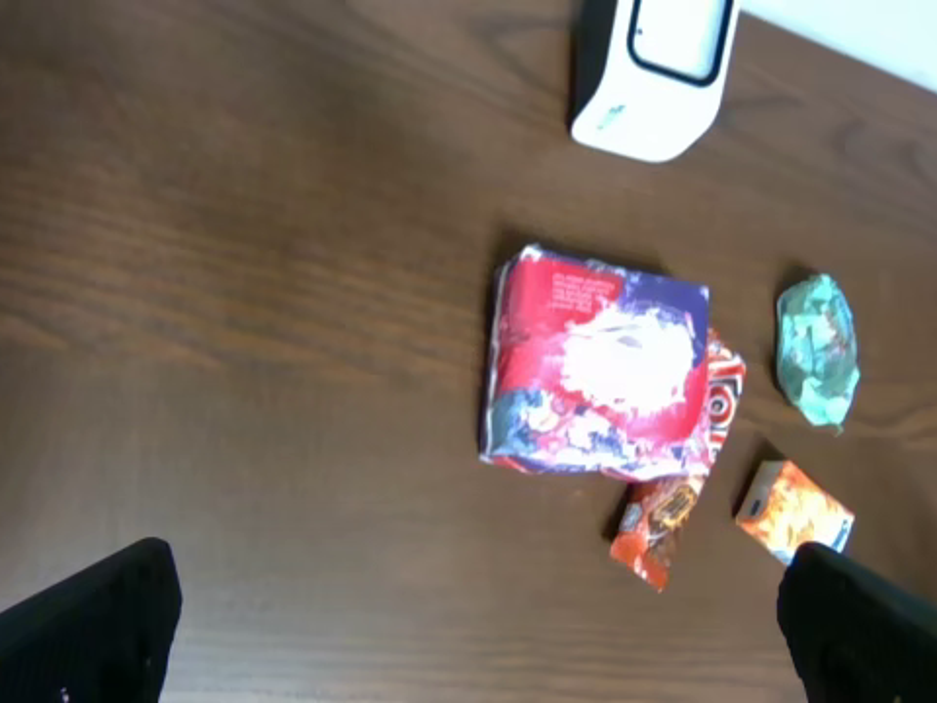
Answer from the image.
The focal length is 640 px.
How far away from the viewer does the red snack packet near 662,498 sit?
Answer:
39.0 centimeters
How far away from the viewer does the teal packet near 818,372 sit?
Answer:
44.3 centimeters
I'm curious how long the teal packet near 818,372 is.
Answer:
10.7 centimeters
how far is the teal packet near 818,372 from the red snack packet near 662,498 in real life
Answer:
15.6 centimeters
